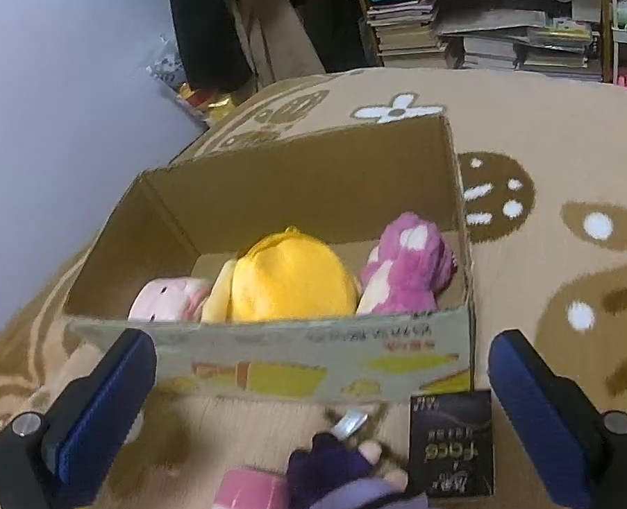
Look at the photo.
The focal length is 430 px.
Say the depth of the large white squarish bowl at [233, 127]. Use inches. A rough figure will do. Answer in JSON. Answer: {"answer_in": null}
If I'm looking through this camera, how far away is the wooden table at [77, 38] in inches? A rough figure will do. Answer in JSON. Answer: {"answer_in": null}
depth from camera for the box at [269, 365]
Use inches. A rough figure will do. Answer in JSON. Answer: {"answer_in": 9}
